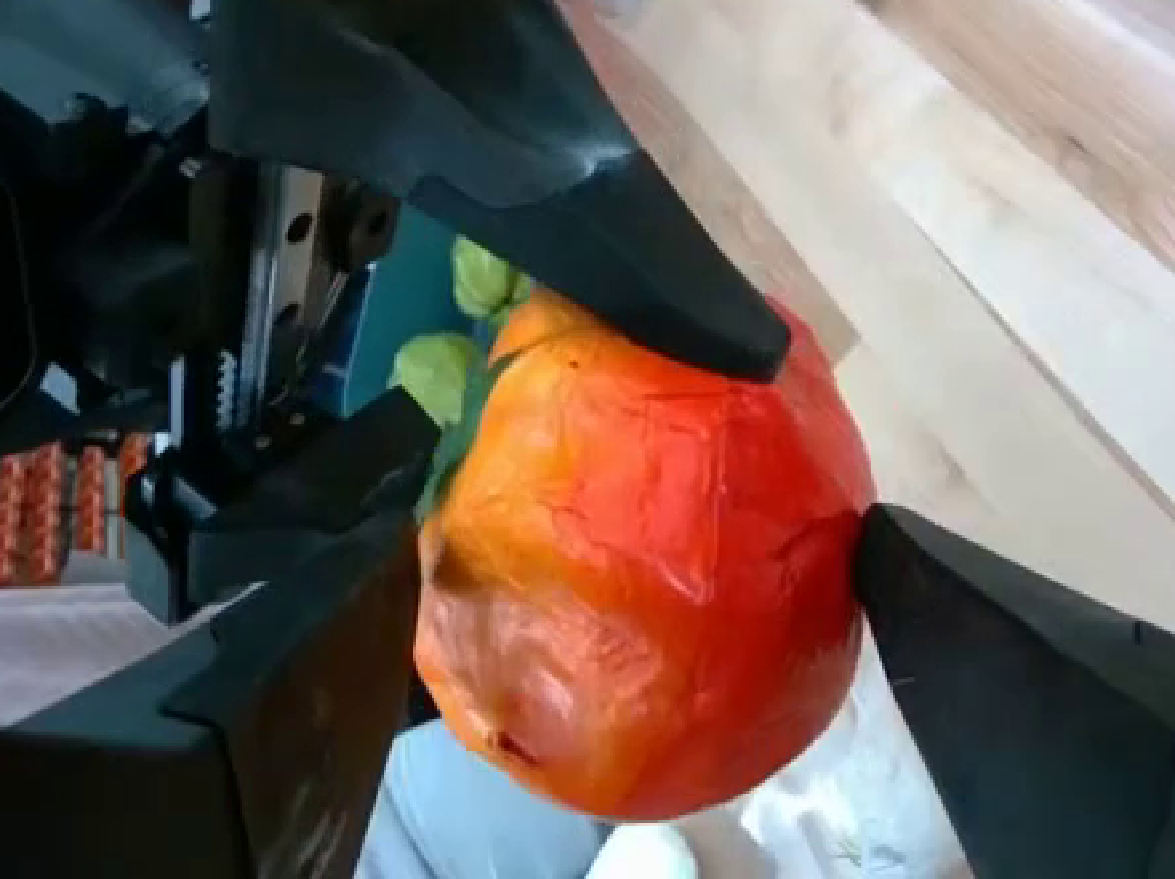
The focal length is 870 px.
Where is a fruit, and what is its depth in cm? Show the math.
Pixel: (648, 488)
Opposite edges: (620, 819), (661, 357)
Size in pixels = √((661 - 620)² + (819 - 357)²) = 464 px
Physical size ≈ 5.7 cm
Distance = focal length · physical size / size in pixels = 870 · 5.7 / 464 = 10.7 cm
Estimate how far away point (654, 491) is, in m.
0.101
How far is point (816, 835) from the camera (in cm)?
31.9
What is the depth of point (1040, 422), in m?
0.275
